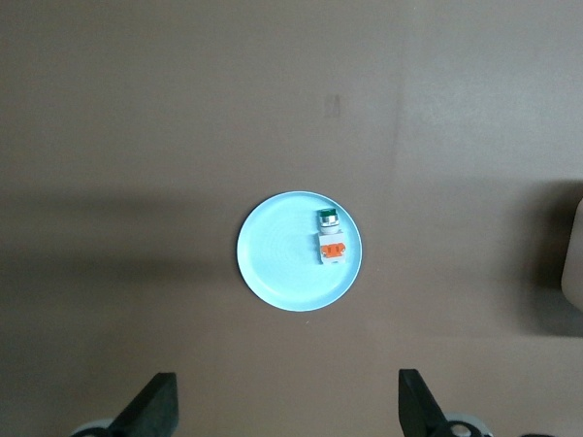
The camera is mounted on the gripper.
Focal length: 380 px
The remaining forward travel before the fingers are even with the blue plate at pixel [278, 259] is four hundred six millimetres.
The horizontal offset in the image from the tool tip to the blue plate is forty-three millimetres left.
